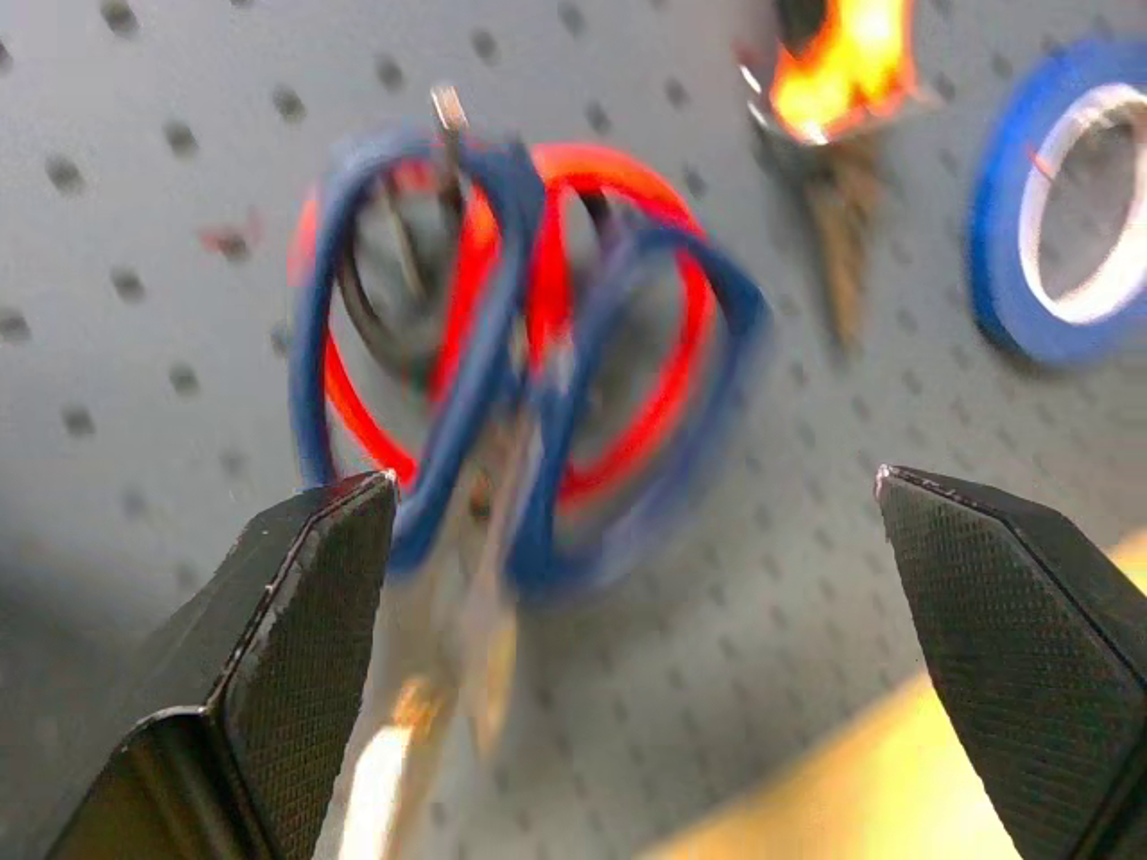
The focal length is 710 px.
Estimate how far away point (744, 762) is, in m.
0.30
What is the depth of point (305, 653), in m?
0.07
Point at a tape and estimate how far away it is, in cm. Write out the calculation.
Location: (1085, 88)
Edge pixels: (1057, 52), (1057, 366)
Size in the image = 366 − 52 = 314 px
True size ≈ 11.4 cm
Depth = focal length × true size ÷ size in the image = 710 × 11.4 ÷ 314 = 25.8 cm
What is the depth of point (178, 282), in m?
0.16
